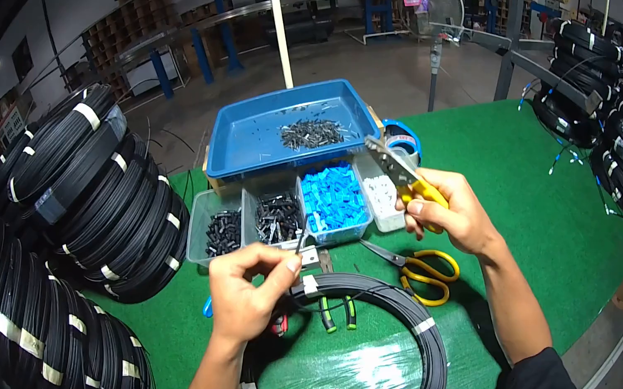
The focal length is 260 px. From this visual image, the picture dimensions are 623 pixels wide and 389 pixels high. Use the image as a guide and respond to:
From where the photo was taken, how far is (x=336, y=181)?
490 millimetres

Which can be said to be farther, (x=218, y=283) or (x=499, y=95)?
(x=499, y=95)

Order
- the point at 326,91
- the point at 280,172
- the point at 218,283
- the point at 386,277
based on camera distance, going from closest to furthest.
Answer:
the point at 218,283, the point at 386,277, the point at 280,172, the point at 326,91

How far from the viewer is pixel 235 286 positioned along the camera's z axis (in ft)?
0.708

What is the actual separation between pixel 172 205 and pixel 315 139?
1.122ft

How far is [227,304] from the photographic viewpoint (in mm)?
209

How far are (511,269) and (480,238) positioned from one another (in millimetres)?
68

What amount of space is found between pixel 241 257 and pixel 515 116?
0.880m

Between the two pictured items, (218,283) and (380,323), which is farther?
(380,323)

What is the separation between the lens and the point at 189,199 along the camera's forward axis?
0.622m

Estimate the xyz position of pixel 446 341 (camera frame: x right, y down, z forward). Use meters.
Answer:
(0.202, 0.235, 0.311)

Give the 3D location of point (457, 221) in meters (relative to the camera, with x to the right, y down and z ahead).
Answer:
(0.131, 0.026, 0.204)

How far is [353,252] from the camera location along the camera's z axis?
0.463m

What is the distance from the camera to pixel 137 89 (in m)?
3.524

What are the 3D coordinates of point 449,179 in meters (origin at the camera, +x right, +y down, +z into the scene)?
(0.138, -0.014, 0.230)

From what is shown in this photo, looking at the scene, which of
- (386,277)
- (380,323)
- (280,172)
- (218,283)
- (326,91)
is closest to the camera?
(218,283)

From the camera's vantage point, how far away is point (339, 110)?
0.608 meters

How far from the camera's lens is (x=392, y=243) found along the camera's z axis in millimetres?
457

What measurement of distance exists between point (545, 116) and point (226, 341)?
1.005 meters

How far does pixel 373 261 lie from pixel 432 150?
0.342 metres

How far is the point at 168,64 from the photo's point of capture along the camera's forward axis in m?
3.316

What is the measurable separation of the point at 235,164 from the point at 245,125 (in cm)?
14.9
